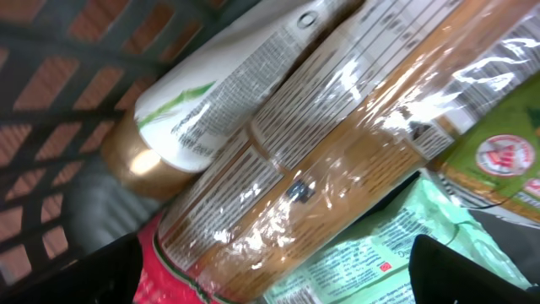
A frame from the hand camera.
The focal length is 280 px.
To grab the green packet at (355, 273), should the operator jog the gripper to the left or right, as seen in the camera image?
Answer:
Right.
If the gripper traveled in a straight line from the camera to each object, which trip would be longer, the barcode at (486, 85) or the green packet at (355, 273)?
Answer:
The green packet.
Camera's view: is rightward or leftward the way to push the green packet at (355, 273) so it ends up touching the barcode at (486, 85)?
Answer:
Rightward.
